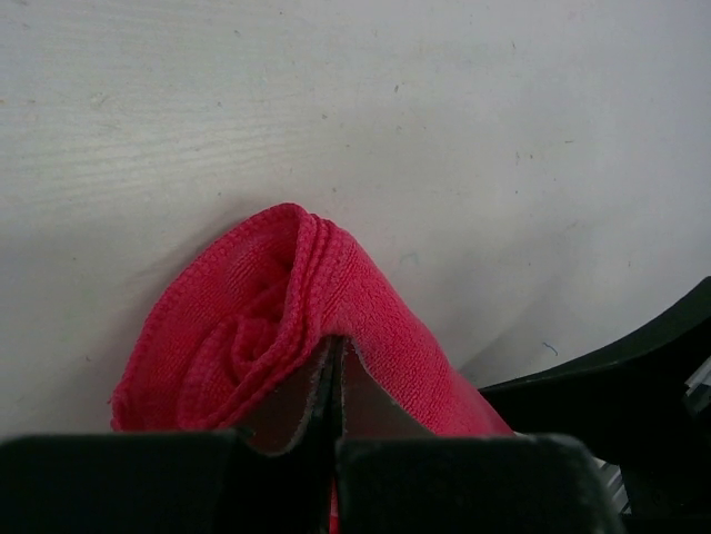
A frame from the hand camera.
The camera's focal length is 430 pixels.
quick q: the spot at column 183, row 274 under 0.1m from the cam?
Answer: No
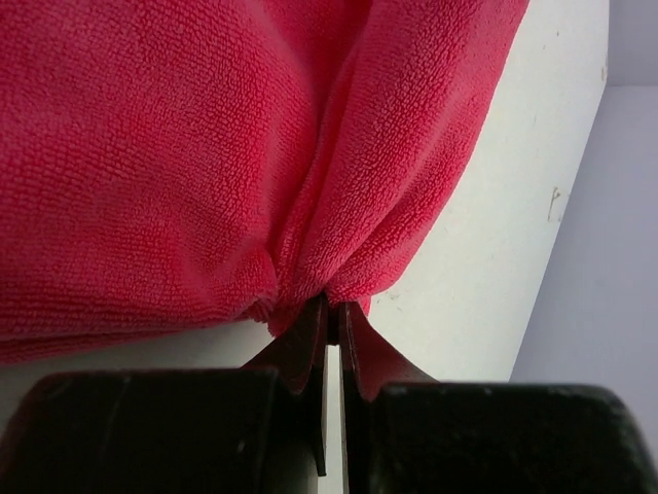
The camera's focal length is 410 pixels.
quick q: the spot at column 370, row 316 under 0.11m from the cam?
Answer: No
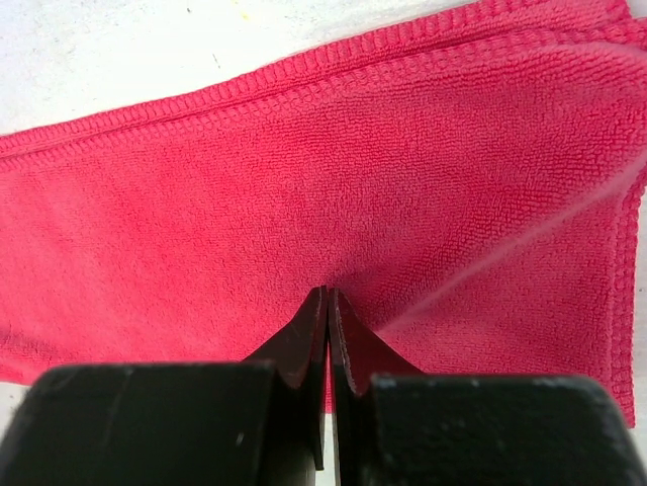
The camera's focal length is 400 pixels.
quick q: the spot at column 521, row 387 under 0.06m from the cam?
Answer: Yes
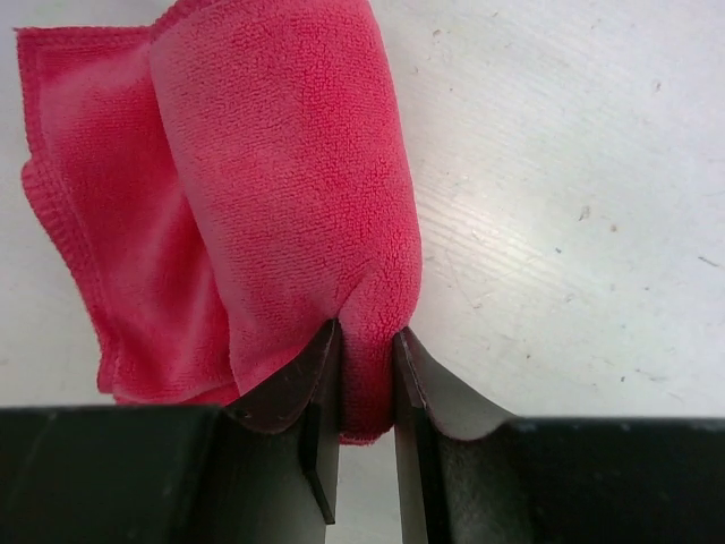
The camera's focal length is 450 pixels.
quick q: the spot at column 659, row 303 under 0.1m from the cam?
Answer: No
